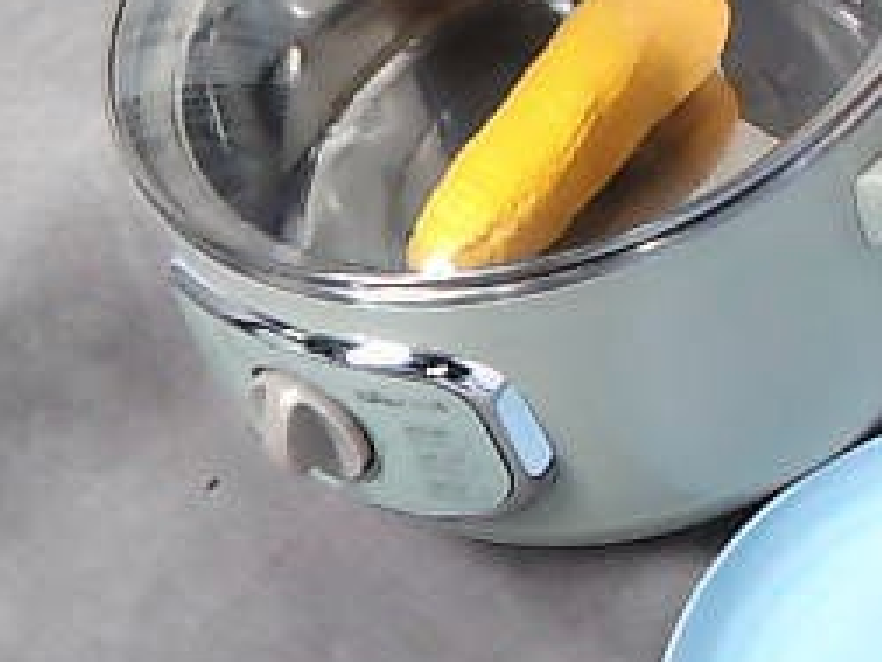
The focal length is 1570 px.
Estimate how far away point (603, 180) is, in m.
0.473
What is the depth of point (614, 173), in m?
0.478
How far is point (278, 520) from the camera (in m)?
0.517
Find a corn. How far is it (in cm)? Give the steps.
Location: (635, 50)
Endpoints: (519, 82), (614, 171)
Apparent span = √((614 − 519)² + (171 − 82)²) = 130 px
Physical span ≈ 3.8 cm
Depth = focal length × physical span / apparent span = 1570 × 3.8 / 130 = 45.9 cm
